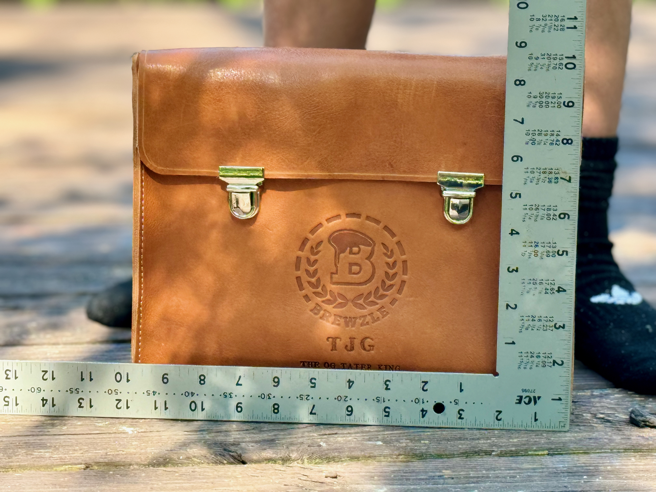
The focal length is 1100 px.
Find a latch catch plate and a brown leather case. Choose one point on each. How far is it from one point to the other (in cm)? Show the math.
Latch catch plate: pixel (459, 194), depth ~ 74.4 cm
Brown leather case: pixel (316, 210), depth ~ 76.0 cm
Difference across the image ~ 9.7 cm
Depth difference = 76.0 - 74.4 = 1.6 cm
Straight-line distance = sqrt(difference across the image**2 + depth difference**2) = sqrt(9.7**2 + 1.6**2) = 9.8 cm
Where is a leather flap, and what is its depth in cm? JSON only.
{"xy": [321, 113], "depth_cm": 74.7}
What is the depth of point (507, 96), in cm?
73.0
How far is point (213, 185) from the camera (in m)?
0.763
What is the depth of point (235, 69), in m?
0.747
